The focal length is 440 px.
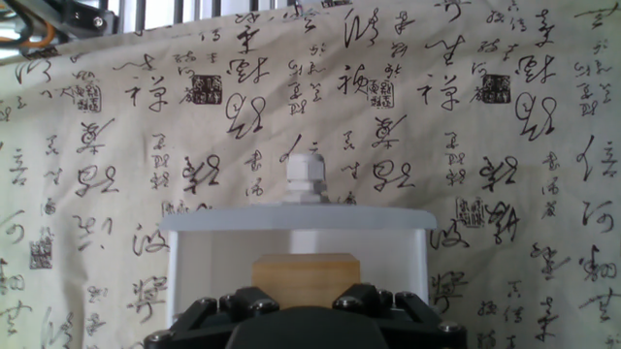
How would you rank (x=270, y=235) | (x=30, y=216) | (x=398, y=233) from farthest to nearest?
1. (x=30, y=216)
2. (x=270, y=235)
3. (x=398, y=233)

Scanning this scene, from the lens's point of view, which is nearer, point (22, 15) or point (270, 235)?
point (270, 235)

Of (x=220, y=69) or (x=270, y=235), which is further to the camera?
(x=220, y=69)

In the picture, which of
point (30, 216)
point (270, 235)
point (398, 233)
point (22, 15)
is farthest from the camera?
point (30, 216)

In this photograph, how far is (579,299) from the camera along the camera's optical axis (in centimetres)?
44.2

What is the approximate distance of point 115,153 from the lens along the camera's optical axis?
444mm

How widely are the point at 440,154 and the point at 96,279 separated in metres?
0.365

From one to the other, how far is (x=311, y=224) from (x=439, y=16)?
275mm

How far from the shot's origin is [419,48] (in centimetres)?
44.5

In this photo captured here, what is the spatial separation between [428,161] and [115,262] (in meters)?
0.329

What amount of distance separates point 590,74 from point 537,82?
0.057 m

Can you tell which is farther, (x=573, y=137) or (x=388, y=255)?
(x=573, y=137)

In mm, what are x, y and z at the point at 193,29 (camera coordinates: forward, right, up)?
(454, -124, 146)

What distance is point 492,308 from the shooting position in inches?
17.29

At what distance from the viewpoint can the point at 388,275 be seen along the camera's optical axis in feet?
0.957

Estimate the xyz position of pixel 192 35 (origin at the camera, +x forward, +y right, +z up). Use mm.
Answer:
(404, -111, 124)

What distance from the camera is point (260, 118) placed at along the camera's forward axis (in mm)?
449

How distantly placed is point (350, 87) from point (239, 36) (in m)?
0.124

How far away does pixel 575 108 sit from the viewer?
0.459 m

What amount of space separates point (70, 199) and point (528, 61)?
489 mm

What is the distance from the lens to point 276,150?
449 millimetres

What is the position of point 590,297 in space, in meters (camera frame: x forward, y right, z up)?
(0.443, 0.279, -0.127)

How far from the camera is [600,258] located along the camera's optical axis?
447 mm
